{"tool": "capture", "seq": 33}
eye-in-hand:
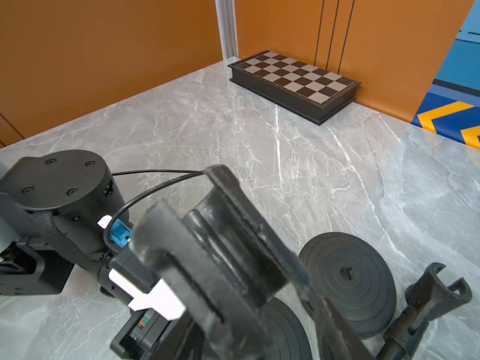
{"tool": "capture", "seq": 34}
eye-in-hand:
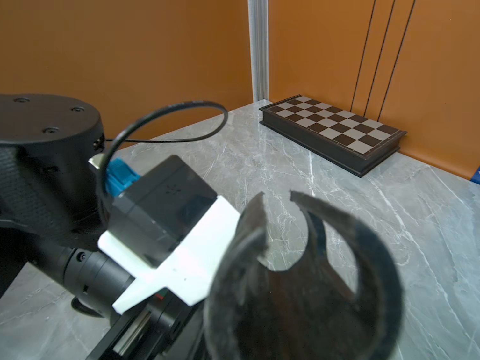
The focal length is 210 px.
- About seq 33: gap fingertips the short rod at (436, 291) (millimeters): 205
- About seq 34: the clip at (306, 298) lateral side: right
